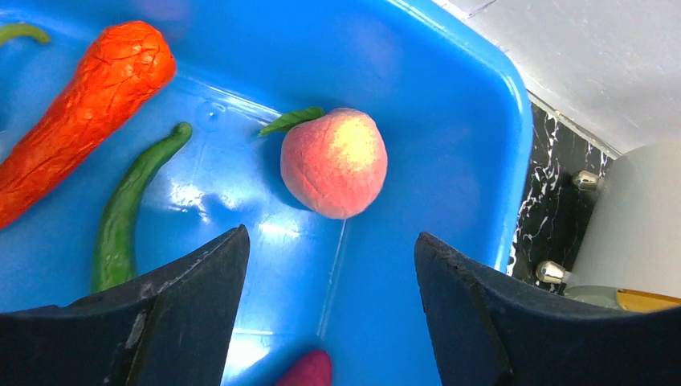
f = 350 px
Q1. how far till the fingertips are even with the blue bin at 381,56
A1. 0.091 m

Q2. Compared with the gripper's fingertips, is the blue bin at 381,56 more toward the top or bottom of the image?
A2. top

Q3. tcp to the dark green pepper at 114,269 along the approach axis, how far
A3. 0.006 m

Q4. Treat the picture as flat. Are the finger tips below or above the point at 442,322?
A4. above

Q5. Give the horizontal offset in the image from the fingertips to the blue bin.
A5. 0.026 m right

